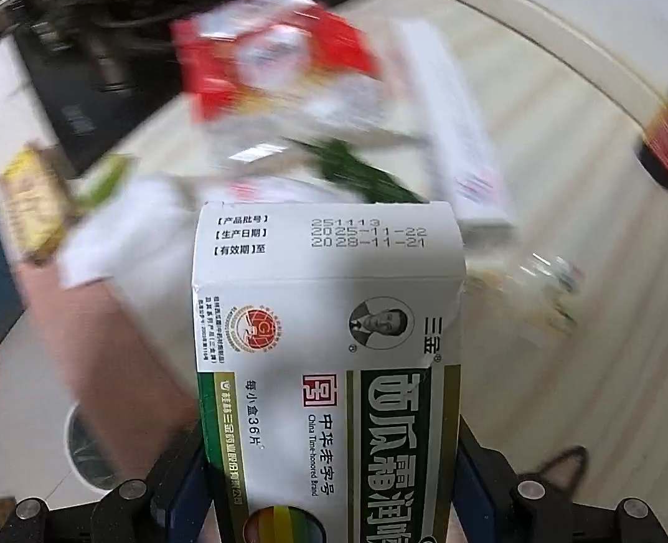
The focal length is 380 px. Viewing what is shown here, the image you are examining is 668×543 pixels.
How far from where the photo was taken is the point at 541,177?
24.0 centimetres

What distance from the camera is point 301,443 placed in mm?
85

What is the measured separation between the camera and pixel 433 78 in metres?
0.277

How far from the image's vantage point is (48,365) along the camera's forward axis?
991 mm

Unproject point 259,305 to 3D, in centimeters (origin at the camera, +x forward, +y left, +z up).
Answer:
(8.8, 1.7, -0.8)

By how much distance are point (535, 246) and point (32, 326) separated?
1.469m

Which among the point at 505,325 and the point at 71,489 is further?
the point at 71,489

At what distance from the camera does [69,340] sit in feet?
0.687

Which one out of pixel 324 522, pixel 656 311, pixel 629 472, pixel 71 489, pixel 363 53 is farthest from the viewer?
pixel 71 489

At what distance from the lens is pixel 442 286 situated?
92mm

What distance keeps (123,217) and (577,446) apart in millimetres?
330

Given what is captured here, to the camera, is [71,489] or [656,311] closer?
[656,311]

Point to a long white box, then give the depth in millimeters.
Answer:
(452, 128), 256 millimeters

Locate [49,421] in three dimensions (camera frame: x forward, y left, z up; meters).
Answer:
(0.922, 0.933, -0.461)

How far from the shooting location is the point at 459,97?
26.9 centimetres

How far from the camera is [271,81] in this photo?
0.908 ft

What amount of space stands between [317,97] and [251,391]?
0.244 m

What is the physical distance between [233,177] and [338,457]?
204mm
